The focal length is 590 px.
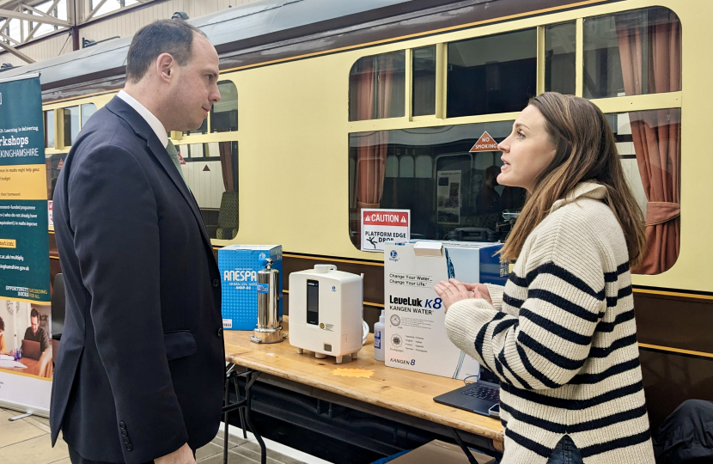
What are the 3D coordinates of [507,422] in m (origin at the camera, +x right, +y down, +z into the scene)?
(0.38, 0.48, 1.48)

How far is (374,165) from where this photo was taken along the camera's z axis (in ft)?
10.5

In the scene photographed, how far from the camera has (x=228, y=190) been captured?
158 inches

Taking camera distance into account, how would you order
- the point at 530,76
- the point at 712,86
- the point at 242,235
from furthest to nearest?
1. the point at 242,235
2. the point at 530,76
3. the point at 712,86

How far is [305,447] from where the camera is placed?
11.8 feet

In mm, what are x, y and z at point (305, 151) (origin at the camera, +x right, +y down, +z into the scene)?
(-307, -482, 3561)

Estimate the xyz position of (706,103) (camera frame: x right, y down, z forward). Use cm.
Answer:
(130, -48, 220)

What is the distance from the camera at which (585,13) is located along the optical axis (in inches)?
96.8

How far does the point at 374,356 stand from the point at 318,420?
107cm

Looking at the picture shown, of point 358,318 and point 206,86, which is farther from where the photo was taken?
point 358,318

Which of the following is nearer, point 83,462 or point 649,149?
point 83,462

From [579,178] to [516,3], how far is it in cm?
148

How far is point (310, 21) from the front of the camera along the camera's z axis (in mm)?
3418

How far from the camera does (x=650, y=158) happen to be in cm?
232

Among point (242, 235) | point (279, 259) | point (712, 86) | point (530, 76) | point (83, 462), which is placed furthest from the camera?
point (242, 235)

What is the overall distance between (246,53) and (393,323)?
2.20 meters

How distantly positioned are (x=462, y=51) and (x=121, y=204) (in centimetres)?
200

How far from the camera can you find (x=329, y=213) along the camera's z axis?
3.44m

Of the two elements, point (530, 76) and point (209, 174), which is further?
point (209, 174)

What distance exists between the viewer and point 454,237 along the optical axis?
2.90m

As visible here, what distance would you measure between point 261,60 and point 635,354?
3.00 m

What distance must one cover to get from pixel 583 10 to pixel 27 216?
3501 mm

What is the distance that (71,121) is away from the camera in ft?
16.5
